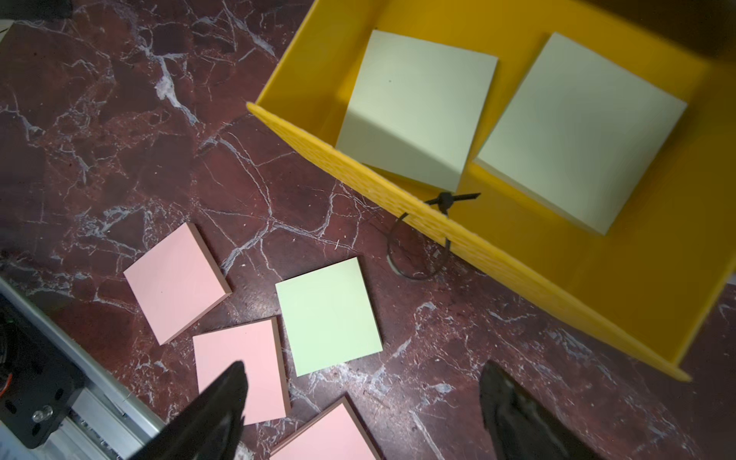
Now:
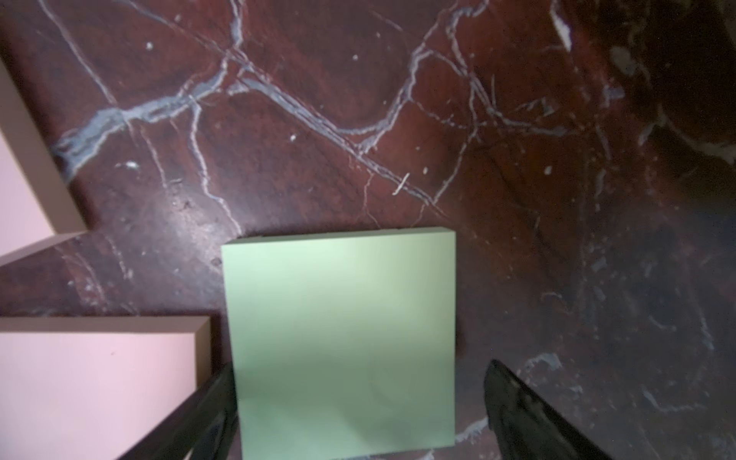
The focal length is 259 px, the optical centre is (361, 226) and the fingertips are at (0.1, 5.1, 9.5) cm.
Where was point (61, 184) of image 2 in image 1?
[223, 277]
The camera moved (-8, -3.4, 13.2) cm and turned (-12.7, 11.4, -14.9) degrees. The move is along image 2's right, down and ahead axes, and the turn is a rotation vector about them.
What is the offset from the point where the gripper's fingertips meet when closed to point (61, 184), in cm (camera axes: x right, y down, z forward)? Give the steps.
Same point in image 1: (223, 277)
Lens distortion: small
Corrected for the turn = (223, 277) rotated by (12.7, -11.4, 14.9) degrees = (147, 173)
Parallax in x = 147 - 61 = 86 px
Pixels from centre = 147 - 361 = -214 px
Depth = (focal length * move right - pixels from centre * move ahead) / parallax = (259 * (-8) - (-214) * 13.2) / 86 = (-2072 - (-2824.8)) / 86 = 752.8 / 86 = 8.8 cm
Right of the camera = (x - centre x) * depth / focal length = (61 - 361) * 8.8 / 259 = -10.2 cm
Down from the camera = (y - centre y) * depth / focal length = (184 - 226) * 8.8 / 259 = -1.4 cm
From the fingertips = (right, down, depth) - fingertips = (-10.2, -1.4, 8.8) - (0.1, 5.1, 9.5) = (-10.3, -6.5, -0.7) cm
Between the fingers? no
